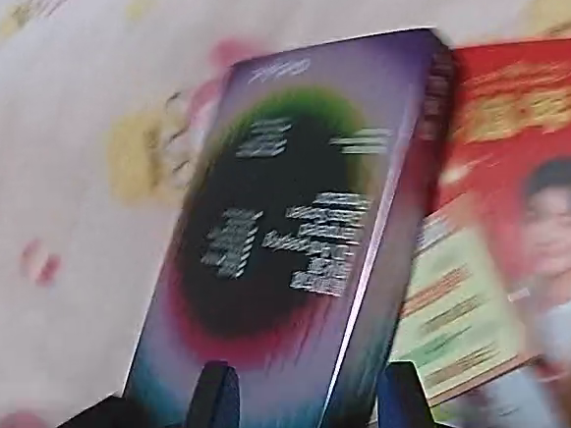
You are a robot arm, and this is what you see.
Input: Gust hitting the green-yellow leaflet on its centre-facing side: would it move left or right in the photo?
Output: right
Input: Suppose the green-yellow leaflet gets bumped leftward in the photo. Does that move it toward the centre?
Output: yes
